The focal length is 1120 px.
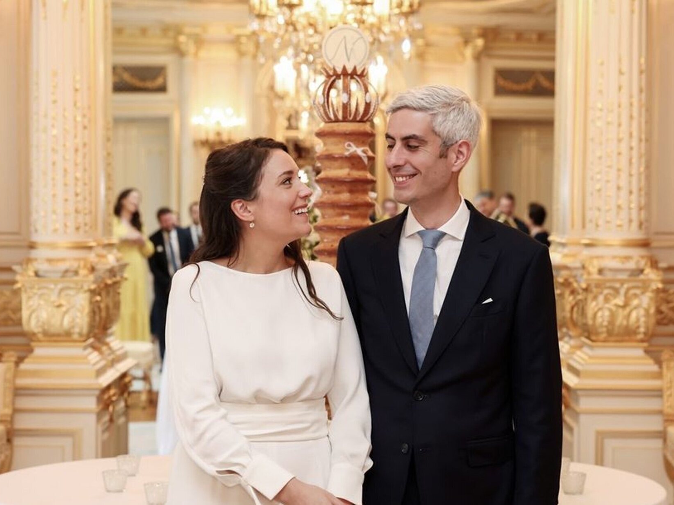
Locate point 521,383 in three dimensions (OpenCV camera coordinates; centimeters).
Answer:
(40, 29, 245)

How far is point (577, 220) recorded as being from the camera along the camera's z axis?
5.96m

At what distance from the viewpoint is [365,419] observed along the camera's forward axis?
245 cm

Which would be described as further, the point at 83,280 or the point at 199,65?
the point at 199,65

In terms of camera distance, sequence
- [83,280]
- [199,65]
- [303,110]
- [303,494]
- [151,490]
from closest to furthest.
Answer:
[303,494], [151,490], [83,280], [303,110], [199,65]

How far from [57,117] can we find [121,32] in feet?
23.2

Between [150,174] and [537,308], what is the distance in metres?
10.9

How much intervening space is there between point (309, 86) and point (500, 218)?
1.76 meters

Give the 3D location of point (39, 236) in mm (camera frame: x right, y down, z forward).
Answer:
(-1474, -78, 5555)

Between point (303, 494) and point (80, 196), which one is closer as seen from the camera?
point (303, 494)

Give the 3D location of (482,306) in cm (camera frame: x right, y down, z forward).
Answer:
(31, 12, 243)

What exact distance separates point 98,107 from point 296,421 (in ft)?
12.1

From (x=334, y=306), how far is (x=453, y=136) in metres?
0.46

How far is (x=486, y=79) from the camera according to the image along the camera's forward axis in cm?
1243

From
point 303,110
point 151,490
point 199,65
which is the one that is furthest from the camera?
point 199,65

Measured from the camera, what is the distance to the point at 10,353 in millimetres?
5254

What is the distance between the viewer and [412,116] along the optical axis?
2.44m

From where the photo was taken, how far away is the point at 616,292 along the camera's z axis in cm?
553

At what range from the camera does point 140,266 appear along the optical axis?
9797 mm

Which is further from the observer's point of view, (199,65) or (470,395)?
(199,65)

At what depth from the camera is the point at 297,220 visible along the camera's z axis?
2.44m

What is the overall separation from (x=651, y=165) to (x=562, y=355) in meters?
1.12

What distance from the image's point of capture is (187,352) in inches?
93.7
